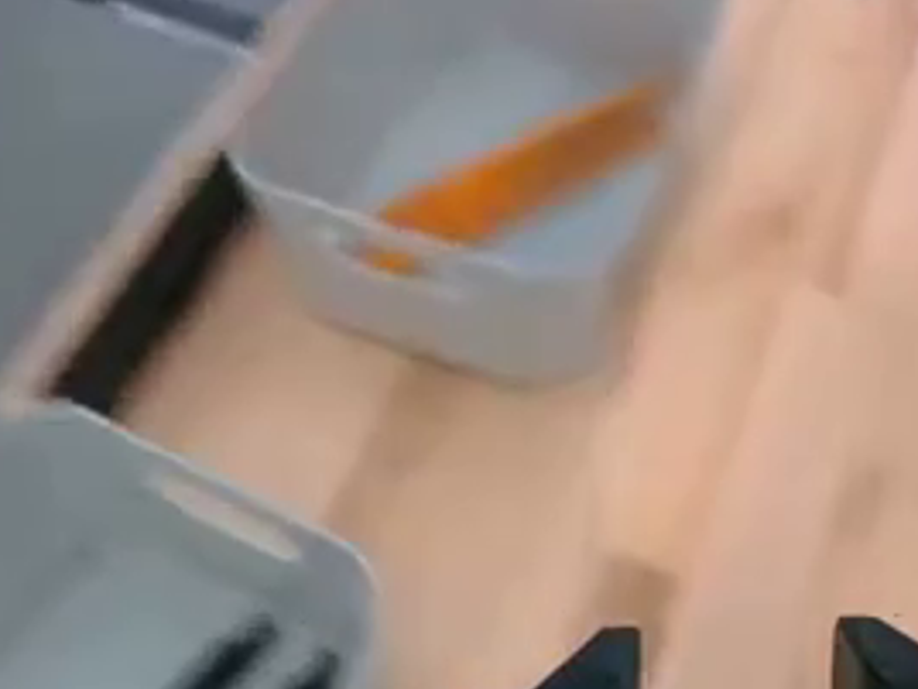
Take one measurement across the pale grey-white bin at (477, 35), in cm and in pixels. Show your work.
True size ≈ 17.2 cm
Edge pixels: (288, 54), (674, 183)
Size in the image = √((674 - 288)² + (183 - 54)²) = 407 px
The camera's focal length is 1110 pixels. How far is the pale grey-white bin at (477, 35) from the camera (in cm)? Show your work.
Distance from the camera = focal length × true size / size in the image = 1110 × 17.2 / 407 = 46.9 cm
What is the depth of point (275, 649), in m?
0.379
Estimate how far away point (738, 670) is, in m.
0.391
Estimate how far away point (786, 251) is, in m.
0.485
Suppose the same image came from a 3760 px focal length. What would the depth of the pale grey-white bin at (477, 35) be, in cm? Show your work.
Distance from the camera = focal length × true size / size in the image = 3760 × 17.2 / 407 = 158.9 cm
